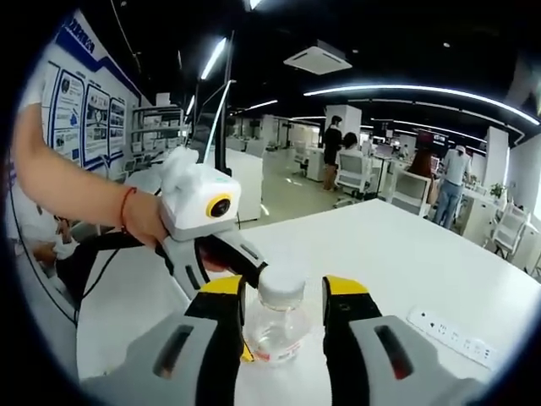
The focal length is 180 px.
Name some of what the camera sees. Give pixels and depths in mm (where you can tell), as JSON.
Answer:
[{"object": "bottle", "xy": [275, 334], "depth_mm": 106}, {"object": "strip", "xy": [448, 334]}]

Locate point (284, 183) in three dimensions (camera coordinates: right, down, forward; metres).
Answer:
(0.090, -0.301, 3.869)

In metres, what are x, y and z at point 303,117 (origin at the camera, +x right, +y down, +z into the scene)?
(0.759, -2.570, 5.326)

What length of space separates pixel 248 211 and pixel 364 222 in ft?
5.323

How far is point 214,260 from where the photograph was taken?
0.635ft

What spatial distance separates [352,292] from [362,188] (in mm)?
2679

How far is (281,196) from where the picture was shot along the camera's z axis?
304.2cm

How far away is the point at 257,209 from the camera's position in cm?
212.8

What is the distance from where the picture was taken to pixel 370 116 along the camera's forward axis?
16.048 ft

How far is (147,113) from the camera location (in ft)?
10.847

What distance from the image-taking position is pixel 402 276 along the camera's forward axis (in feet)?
1.039

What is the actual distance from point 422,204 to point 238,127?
498.6cm

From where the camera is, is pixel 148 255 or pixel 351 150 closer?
pixel 148 255

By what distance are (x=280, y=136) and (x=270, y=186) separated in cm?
240.5

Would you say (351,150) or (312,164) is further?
(312,164)

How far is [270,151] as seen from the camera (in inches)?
205.18

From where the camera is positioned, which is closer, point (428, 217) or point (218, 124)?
point (218, 124)

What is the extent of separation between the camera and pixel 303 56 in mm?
2385
